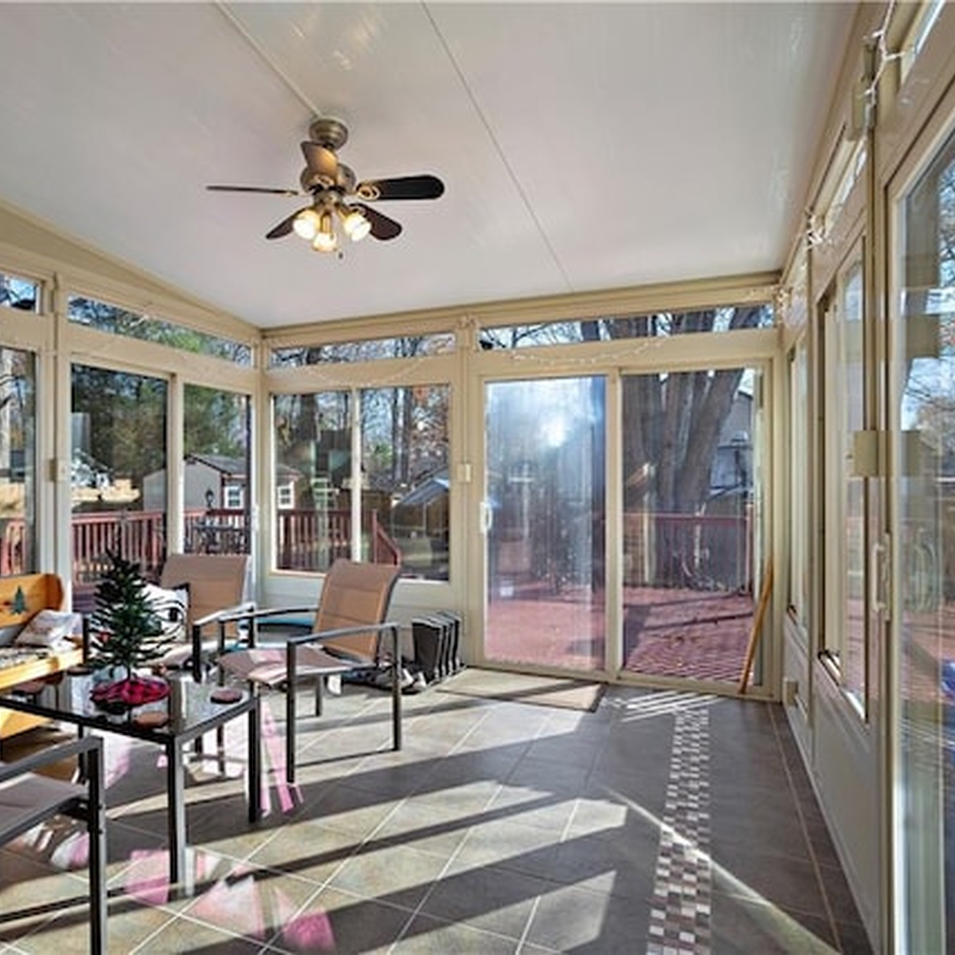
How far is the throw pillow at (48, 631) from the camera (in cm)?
392.9
